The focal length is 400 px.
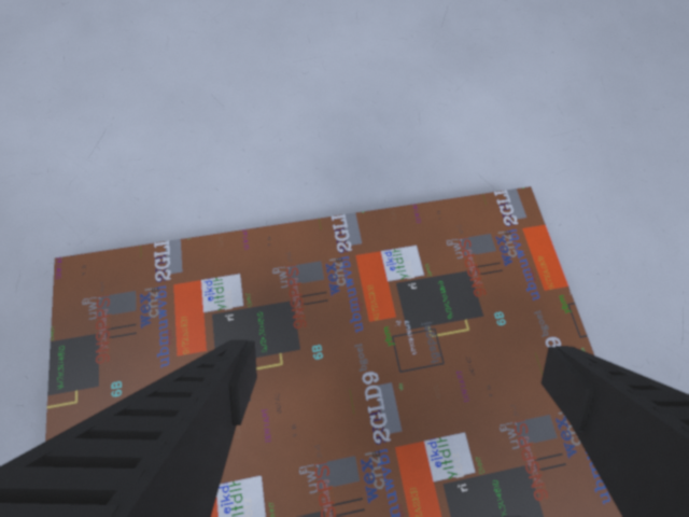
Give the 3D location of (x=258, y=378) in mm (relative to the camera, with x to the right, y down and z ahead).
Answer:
(-34, 48, 161)

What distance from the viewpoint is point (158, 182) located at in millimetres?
202

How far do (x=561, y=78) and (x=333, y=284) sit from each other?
187 millimetres

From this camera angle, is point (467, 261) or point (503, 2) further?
point (503, 2)

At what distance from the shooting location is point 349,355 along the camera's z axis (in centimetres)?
16.5

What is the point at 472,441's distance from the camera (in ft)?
0.514

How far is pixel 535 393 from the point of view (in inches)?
6.44

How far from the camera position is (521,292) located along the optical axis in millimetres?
177

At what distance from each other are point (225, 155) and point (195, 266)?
6.7 cm

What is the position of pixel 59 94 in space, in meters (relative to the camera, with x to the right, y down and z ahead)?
(-0.154, -0.089, 0.217)

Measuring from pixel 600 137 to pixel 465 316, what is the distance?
0.453 ft

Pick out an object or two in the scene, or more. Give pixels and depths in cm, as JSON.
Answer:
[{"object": "book", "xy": [351, 358], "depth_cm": 16.5}]

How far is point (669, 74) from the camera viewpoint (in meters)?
0.240

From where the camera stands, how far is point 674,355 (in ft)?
0.604

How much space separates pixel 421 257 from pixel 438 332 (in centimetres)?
3.4

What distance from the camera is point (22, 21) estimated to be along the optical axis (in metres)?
0.233

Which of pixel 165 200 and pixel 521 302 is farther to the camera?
pixel 165 200

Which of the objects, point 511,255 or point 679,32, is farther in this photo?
point 679,32
